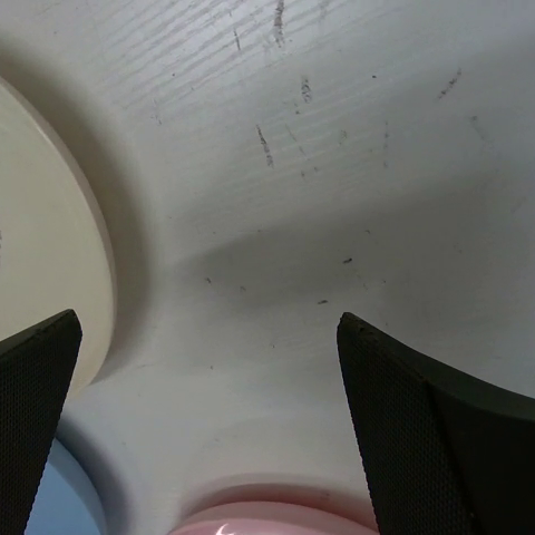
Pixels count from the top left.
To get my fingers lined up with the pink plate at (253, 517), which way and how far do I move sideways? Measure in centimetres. 2.2 centimetres to the right
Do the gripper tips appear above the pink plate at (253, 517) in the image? yes
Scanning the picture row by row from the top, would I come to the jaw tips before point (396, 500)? yes
